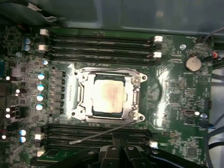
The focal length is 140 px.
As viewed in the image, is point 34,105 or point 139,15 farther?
point 34,105

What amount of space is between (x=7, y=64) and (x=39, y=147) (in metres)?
0.125

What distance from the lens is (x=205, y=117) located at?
0.635ft

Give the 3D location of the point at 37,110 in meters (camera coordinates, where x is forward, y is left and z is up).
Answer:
(0.196, 0.105, -0.035)

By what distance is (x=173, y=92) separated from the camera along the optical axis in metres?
0.196

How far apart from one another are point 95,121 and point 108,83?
5.6 centimetres

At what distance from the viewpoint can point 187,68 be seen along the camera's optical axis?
19.1cm

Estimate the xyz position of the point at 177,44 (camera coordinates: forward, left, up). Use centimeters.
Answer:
(19.6, -9.4, 5.8)

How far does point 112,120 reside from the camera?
193mm

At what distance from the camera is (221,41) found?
20.9 cm

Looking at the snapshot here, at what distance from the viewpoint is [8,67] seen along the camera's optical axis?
19.6 cm

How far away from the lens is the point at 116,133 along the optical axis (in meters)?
0.192

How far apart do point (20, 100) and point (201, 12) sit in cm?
24.8

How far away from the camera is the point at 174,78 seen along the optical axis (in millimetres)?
196

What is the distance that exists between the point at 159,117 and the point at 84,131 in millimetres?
108

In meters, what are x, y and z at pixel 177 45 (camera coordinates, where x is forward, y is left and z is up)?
(0.196, -0.094, 0.057)

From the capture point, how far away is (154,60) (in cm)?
18.2

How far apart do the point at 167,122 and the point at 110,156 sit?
128mm

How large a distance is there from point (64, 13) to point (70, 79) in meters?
0.084

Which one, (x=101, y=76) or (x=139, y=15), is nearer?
(x=139, y=15)
